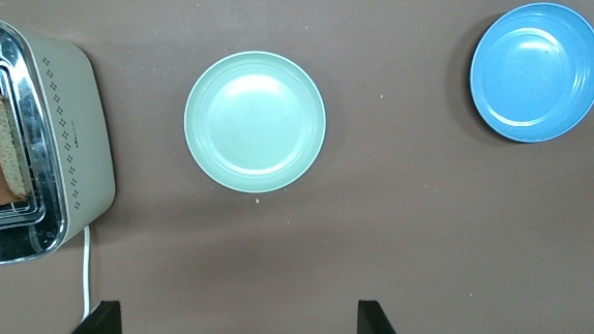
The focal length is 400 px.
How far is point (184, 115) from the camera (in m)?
0.56
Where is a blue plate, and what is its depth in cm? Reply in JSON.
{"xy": [533, 60], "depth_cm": 58.3}
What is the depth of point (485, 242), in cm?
63.1
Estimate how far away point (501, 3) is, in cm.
58.0
